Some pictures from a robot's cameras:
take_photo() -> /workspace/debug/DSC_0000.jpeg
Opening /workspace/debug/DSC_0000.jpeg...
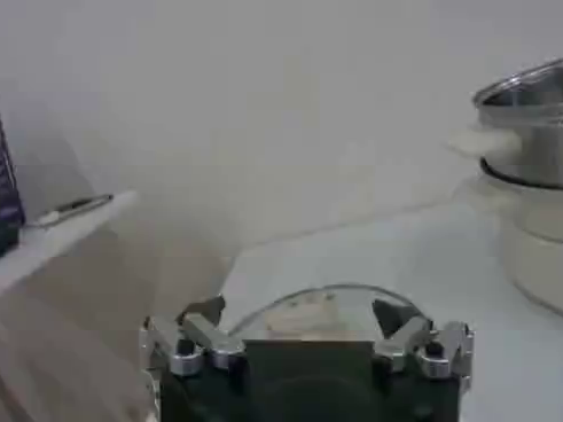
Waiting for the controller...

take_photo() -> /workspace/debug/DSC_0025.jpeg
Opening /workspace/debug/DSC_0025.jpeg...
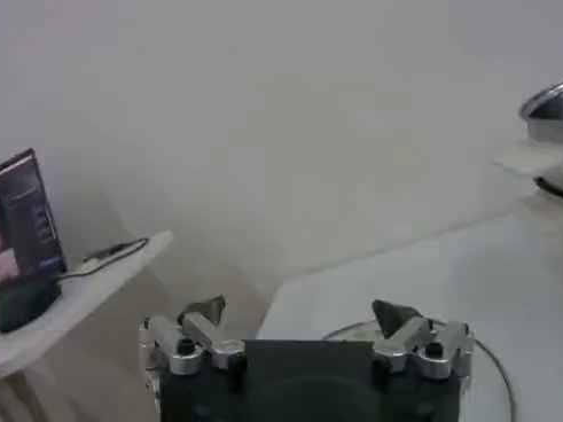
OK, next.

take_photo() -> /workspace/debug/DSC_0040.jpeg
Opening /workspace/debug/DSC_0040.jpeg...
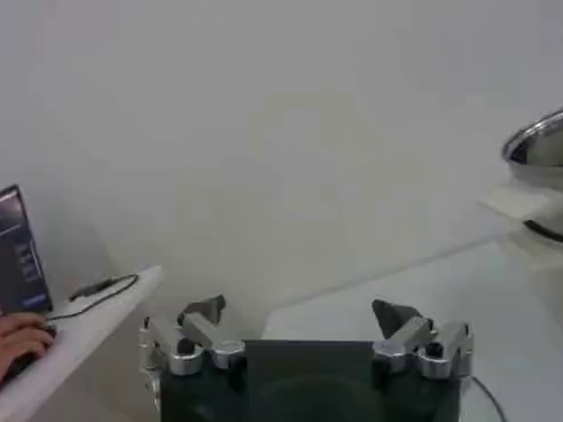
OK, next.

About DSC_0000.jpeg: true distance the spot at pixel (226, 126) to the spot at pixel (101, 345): 28.6 inches
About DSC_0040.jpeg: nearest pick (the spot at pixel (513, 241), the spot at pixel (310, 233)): the spot at pixel (513, 241)
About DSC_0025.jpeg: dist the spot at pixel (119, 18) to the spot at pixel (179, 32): 4.8 inches
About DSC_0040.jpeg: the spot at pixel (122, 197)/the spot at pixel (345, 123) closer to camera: the spot at pixel (345, 123)
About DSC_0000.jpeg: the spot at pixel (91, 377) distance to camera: 42.9 inches
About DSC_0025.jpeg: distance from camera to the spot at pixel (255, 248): 32.1 inches
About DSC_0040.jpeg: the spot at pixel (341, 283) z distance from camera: 30.6 inches
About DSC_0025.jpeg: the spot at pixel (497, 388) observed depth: 14.5 inches
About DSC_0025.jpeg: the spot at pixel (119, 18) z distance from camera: 27.7 inches
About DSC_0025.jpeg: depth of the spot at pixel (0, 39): 30.4 inches
